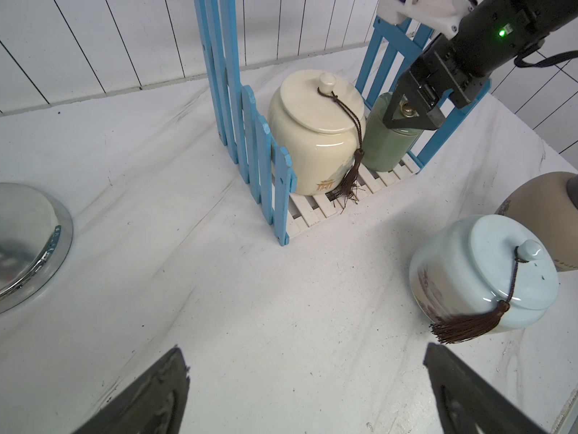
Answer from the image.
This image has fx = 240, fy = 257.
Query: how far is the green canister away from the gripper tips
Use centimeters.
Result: 31.7 cm.
